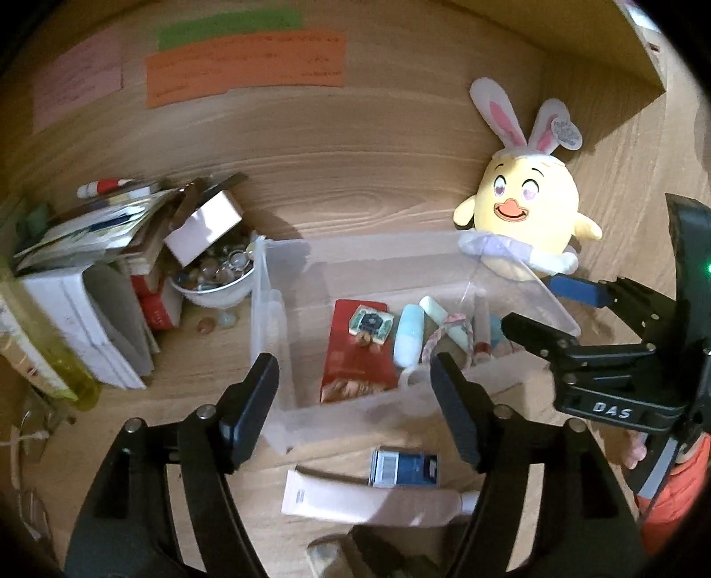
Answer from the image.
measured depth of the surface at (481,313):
251 millimetres
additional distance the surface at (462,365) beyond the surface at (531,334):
98 millimetres
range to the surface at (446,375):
96 millimetres
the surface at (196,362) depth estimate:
218 millimetres
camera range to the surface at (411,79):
242 millimetres
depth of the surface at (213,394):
197 millimetres
